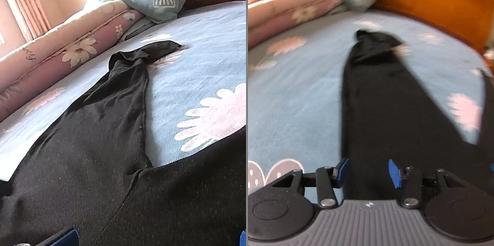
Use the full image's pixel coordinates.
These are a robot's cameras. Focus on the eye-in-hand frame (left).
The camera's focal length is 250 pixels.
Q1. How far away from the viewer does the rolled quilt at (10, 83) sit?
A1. 0.769 m

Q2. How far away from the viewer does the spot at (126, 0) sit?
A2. 1.058 m

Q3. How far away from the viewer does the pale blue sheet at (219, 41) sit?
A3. 0.511 m

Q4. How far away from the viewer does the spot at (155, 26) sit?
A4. 1.016 m

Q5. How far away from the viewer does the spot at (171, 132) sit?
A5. 0.290 m

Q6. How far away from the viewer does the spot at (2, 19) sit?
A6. 2.379 m

